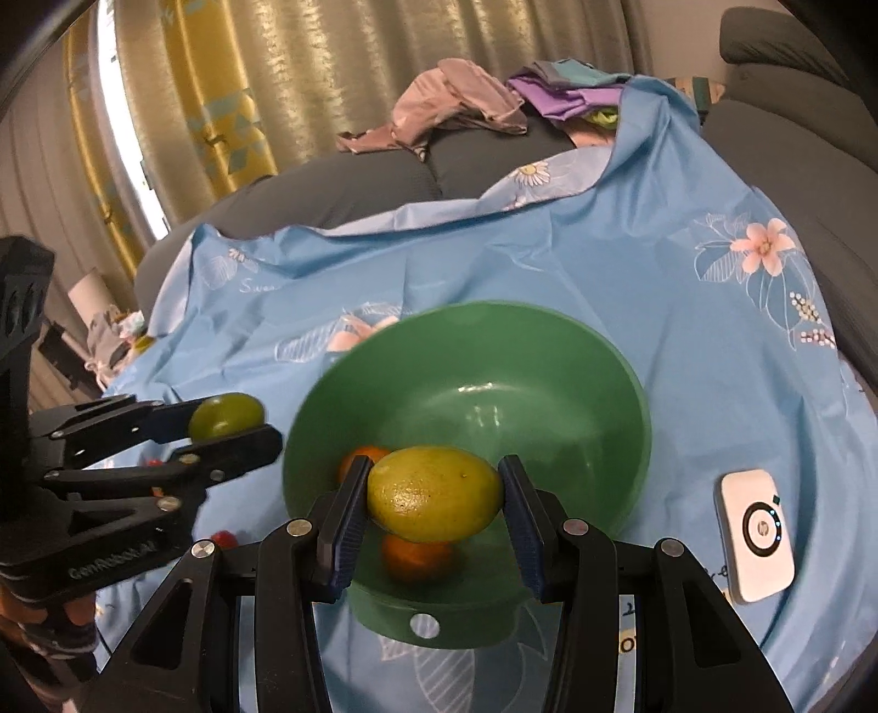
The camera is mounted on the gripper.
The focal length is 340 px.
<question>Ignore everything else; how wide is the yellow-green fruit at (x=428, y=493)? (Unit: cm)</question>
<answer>Approx. 4.2 cm.</answer>
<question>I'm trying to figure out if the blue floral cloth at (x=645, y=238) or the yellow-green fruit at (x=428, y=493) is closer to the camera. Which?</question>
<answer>The yellow-green fruit.</answer>
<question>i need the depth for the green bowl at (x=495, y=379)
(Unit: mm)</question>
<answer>Approx. 266 mm.</answer>
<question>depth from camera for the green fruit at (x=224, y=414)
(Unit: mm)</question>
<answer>Approx. 128 mm.</answer>
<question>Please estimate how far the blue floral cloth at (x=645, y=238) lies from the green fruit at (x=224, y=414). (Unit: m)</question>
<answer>Approx. 0.581 m.</answer>
